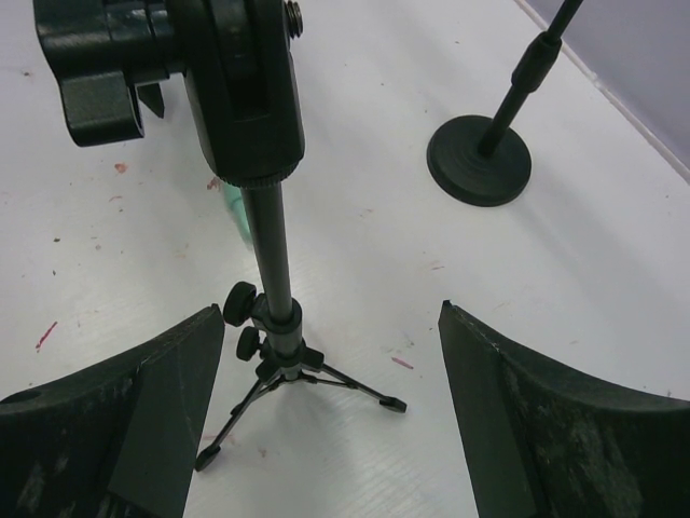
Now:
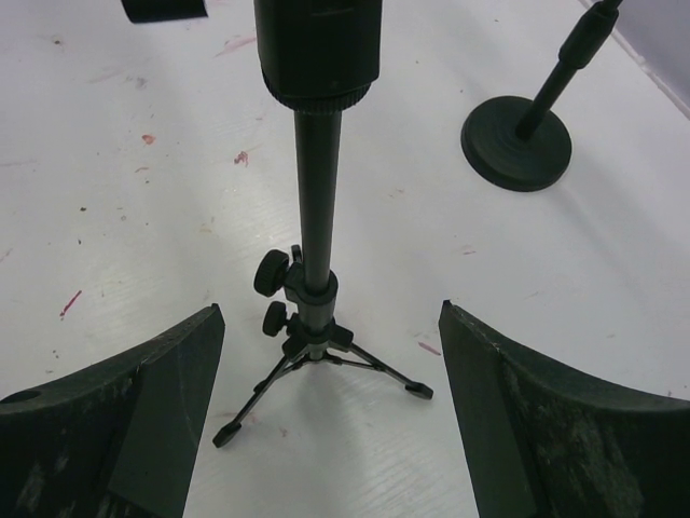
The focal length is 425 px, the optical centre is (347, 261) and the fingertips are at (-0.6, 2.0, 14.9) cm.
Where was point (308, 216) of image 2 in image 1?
[264, 261]
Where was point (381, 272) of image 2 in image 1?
[353, 290]
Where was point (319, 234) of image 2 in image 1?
[277, 273]
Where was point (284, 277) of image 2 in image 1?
[251, 308]
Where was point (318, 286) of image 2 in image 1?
[282, 317]
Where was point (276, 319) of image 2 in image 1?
[249, 344]
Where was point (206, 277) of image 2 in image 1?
[182, 303]
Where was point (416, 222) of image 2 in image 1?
[386, 240]
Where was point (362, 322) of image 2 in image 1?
[336, 340]
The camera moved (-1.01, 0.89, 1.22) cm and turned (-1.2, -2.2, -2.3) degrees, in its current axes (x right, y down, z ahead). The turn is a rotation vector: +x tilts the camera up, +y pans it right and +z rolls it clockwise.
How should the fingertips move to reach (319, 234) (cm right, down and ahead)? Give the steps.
Same point in image 1: (277, 273)
Lens distortion: small
Without the rotation = (277, 273) rotated by (1.2, 2.2, 2.3) degrees = (293, 262)
Disparity in y = 262 - 234 = 28 px
Pixels from centre = 262 - 261 = 1 px
Depth = (focal length * move down - pixels from centre * move ahead) / disparity = (425 * 0.89 - 1 * 1.22) / 28 = (378.25 - 1.22) / 28 = 377.03 / 28 = 13.5 cm
Right of the camera = (x - centre x) * depth / focal length = (319 - 347) * 13.5 / 425 = -0.9 cm
Down from the camera = (y - centre y) * depth / focal length = (234 - 261) * 13.5 / 425 = -0.9 cm
From the fingertips = (right, down, depth) - fingertips = (-0.9, -0.9, 13.5) - (-0.6, 2.0, 14.9) = (-0.3, -2.9, -1.4) cm
If I closed now, would that point be between the fingertips? no
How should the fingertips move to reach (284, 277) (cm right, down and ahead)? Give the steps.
Same point in image 1: (251, 308)
Lens distortion: small
Without the rotation = (251, 308) rotated by (1.2, 2.2, 2.3) degrees = (267, 295)
Disparity in y = 295 - 277 = 18 px
Pixels from centre = 295 - 261 = 34 px
Depth = (focal length * move down - pixels from centre * move ahead) / disparity = (425 * 0.89 - 34 * 1.22) / 18 = (378.25 - 41.48) / 18 = 336.77 / 18 = 18.7 cm
Right of the camera = (x - centre x) * depth / focal length = (284 - 347) * 18.7 / 425 = -2.8 cm
Down from the camera = (y - centre y) * depth / focal length = (277 - 261) * 18.7 / 425 = 0.7 cm
From the fingertips = (right, down, depth) - fingertips = (-2.8, 0.7, 18.7) - (-0.6, 2.0, 14.9) = (-2.2, -1.3, 3.8) cm
If I closed now, would that point be between the fingertips? no
